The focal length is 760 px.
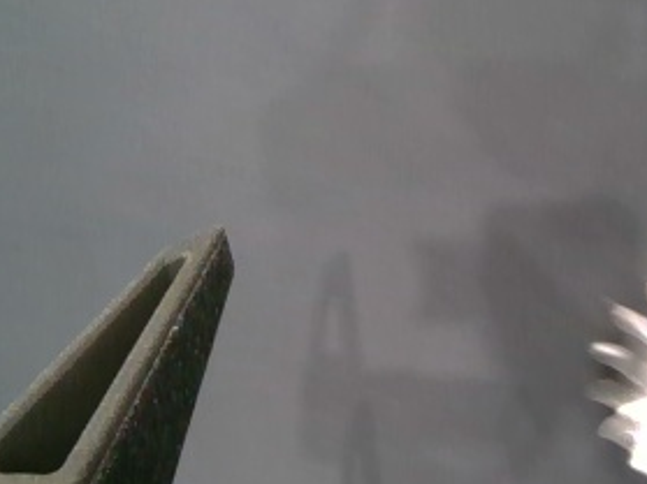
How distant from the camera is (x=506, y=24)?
8.15 inches

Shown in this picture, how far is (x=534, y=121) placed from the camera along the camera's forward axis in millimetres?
205

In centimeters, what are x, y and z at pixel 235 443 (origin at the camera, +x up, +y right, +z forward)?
(-6.1, -2.5, 23.0)

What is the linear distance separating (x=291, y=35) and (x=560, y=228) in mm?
94

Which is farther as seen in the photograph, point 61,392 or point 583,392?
point 583,392

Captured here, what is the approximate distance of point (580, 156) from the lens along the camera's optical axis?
20.2 cm

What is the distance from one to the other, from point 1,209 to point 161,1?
0.080 meters

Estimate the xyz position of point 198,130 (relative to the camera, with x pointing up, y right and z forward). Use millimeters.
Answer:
(32, -35, 231)

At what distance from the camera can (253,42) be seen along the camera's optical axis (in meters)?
0.226

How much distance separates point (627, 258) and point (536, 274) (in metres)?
0.026

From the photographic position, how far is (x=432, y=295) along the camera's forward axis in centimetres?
21.3

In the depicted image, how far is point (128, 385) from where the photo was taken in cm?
9.2

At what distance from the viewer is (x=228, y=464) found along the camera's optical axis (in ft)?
0.756

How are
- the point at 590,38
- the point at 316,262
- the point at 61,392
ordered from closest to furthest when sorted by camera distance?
the point at 61,392 < the point at 590,38 < the point at 316,262

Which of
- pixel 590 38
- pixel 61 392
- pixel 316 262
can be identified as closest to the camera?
pixel 61 392

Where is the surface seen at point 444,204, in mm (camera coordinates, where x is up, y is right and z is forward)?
(10, 35, 212)

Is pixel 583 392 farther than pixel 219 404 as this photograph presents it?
No

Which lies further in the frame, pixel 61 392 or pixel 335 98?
pixel 335 98

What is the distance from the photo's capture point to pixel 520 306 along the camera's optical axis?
0.207 metres

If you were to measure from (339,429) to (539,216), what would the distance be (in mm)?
85

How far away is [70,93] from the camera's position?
0.241 m

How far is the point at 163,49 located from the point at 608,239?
0.459ft

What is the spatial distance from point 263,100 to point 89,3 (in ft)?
0.197
